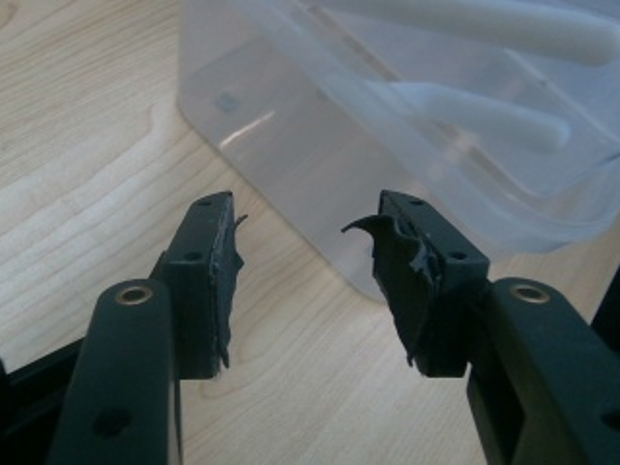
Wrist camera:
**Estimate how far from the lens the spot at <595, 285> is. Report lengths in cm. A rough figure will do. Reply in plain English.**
Seen from the camera, the spot at <595, 285> lies at a depth of 27 cm.

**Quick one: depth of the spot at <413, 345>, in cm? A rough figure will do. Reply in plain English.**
Along the camera's viewing axis, the spot at <413, 345> is 9 cm out.

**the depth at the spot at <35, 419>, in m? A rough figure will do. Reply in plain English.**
The spot at <35, 419> sits 0.06 m from the camera.

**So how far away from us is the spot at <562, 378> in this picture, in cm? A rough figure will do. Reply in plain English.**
In camera coordinates, the spot at <562, 378> has a depth of 6 cm.

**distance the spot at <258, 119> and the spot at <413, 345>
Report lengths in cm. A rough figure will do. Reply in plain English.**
The real-world distance between the spot at <258, 119> and the spot at <413, 345> is approximately 13 cm.

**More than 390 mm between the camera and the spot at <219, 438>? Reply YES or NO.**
NO

